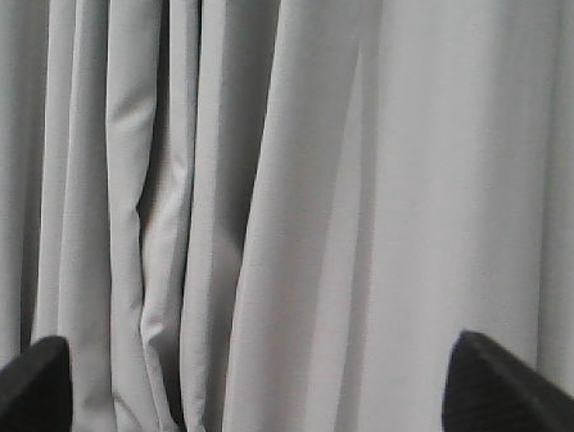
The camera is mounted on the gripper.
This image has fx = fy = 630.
(1) How far is the surface at 16,365 from me, looking through this camera? (Unit: cm) Format: JSON
Solution: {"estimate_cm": 9.7}
(2) Compute the norm of the vector from the surface at 560,39 to the surface at 334,279. (Unit: cm) Format: JSON
Solution: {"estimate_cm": 29.9}
(3) What depth would a depth sensor at the camera report for the surface at 334,279? (Unit: cm) Format: JSON
Solution: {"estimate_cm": 62.4}
(4) Next, the distance between the surface at 191,72 and the surface at 5,214. (Unit: cm) Format: JSON
Solution: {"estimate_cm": 26.1}
(5) How far away from the viewer does the surface at 5,214 sit? (Unit: cm) Format: JSON
Solution: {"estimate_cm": 67.0}
(6) Taking 40 cm as the threshold, is the surface at 191,72 beyond it from the camera? Format: JSON
Solution: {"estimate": true}
